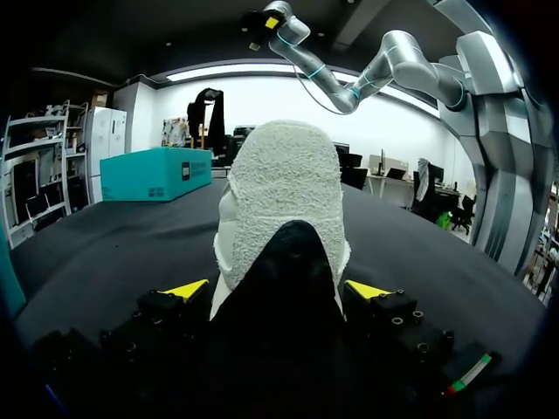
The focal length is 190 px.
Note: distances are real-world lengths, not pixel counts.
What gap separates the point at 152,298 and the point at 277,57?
11.222ft

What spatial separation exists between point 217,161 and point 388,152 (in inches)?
125.30

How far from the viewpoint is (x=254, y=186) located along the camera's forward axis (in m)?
0.088

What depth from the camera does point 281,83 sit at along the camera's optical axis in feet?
8.874

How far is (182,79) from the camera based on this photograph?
258.9cm

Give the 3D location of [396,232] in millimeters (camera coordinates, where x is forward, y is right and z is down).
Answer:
(281, 211, 33)

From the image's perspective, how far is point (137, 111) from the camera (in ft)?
7.469

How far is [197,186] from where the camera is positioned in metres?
0.598

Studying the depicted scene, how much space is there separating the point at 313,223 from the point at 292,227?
1.2 cm

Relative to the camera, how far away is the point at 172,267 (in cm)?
16.0

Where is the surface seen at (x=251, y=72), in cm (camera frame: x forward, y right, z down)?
(260.1, -49.1, -258.3)

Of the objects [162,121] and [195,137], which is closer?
[195,137]

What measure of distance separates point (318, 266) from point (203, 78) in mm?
3924

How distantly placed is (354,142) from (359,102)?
2.713 m

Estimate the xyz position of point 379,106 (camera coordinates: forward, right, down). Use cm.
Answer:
(278.3, 199.6, -211.0)

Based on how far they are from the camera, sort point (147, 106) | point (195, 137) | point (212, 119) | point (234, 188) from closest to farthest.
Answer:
point (234, 188)
point (212, 119)
point (195, 137)
point (147, 106)

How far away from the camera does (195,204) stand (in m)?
0.395

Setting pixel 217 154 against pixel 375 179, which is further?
pixel 375 179

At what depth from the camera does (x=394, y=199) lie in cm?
329.8

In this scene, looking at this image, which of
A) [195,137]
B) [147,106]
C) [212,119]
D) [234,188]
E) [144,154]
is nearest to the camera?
[234,188]

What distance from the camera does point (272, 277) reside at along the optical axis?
7.5cm

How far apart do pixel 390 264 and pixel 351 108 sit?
71.4 centimetres

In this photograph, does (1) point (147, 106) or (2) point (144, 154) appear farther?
(1) point (147, 106)
